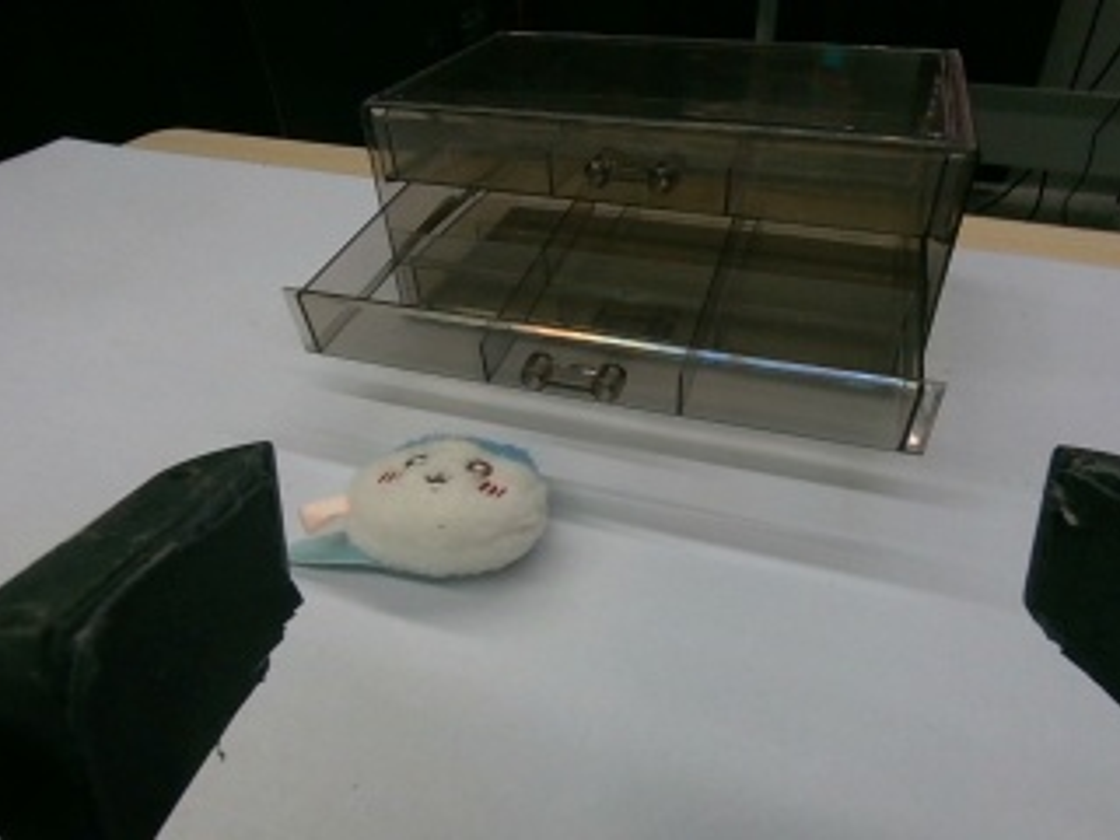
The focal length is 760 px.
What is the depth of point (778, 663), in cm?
22.3
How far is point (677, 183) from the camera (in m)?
0.28
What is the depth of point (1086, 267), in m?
0.40
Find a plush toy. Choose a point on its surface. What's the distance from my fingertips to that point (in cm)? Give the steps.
Where the fingertips would meet: pixel (646, 463), depth ≈ 11.2 cm
Plush toy: pixel (439, 505), depth ≈ 22.9 cm
Forward = object depth - fingertip depth = 22.9 - 11.2 = 11.7 cm
Right of the fingertips ≈ -5.3 cm
Down from the fingertips ≈ 2.0 cm
Distance = √(forward² + right² + down²) = √(11.7² + (-5.3)² + 2.0²) = 13.0 cm
